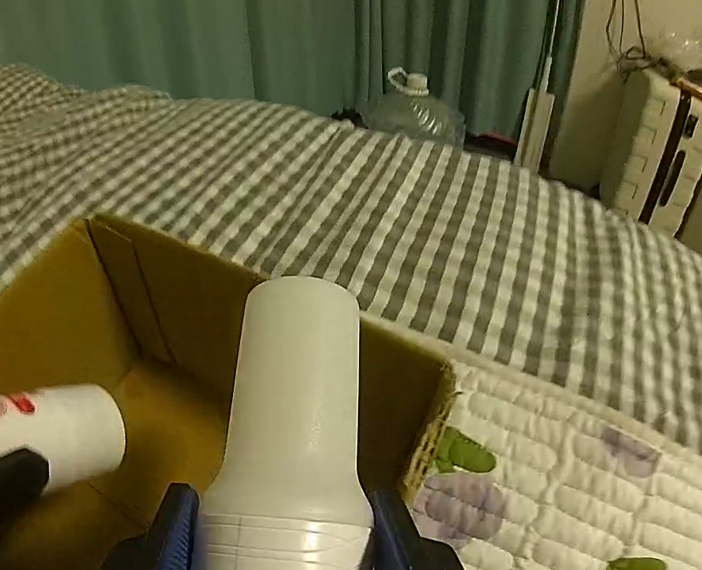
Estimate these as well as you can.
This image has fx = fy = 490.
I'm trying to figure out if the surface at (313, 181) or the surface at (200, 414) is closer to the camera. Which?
surface at (200, 414)

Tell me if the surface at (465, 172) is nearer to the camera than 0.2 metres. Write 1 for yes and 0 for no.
0

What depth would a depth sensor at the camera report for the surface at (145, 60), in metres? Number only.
1.075

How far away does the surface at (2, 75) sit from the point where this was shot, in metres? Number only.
0.647

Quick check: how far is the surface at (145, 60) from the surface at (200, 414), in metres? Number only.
1.122

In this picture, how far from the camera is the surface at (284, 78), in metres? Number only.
1.613

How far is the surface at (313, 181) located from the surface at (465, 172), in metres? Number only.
0.131

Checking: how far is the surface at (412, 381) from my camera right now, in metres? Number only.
0.171

